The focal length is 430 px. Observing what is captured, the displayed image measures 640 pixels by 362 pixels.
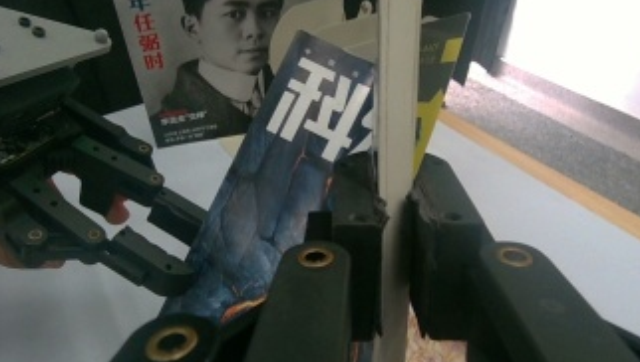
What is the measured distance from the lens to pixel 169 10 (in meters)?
0.432

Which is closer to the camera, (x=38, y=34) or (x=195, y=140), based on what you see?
(x=38, y=34)

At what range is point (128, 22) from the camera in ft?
1.403

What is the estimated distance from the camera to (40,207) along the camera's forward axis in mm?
202

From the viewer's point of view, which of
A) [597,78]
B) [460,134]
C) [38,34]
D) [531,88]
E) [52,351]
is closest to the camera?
[38,34]

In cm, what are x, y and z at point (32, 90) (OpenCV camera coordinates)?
(-12.4, -3.9, 19.3)

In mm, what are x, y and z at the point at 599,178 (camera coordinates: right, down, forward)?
(948, -9, 1400)

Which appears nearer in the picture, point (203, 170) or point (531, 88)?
point (203, 170)

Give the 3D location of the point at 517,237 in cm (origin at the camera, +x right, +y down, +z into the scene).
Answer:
(17.9, 5.1, 38.2)

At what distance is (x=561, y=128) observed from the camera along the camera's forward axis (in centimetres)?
162.5

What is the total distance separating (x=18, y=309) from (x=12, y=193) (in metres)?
0.197

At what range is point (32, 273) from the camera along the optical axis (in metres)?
0.376

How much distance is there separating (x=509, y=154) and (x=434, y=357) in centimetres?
29.8

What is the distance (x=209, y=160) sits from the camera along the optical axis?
487mm

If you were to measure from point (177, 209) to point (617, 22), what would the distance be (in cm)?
175.3

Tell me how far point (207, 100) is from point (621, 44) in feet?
5.245

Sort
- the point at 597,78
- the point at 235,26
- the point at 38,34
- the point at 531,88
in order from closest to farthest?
the point at 38,34, the point at 235,26, the point at 597,78, the point at 531,88

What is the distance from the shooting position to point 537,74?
69.84 inches

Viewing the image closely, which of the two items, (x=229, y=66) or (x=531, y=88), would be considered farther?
(x=531, y=88)

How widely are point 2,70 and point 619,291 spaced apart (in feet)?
1.378

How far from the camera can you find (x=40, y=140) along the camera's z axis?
0.215 metres

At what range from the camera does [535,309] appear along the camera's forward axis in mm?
57

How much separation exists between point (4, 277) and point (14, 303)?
0.034 m
